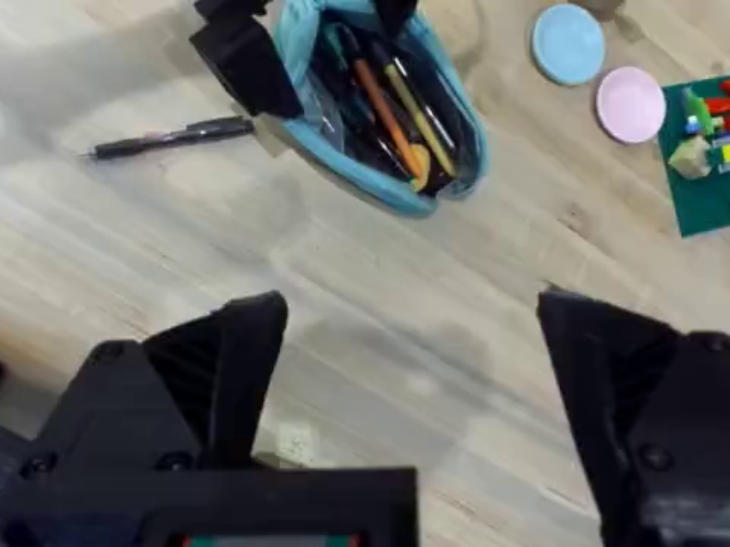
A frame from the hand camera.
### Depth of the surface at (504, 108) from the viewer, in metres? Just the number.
0.538

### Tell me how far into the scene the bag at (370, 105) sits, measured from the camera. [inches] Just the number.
19.1

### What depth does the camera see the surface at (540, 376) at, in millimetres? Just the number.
535

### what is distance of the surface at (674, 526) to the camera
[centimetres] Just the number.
9.7

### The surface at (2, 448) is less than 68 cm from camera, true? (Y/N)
N

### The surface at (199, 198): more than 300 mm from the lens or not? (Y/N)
Y

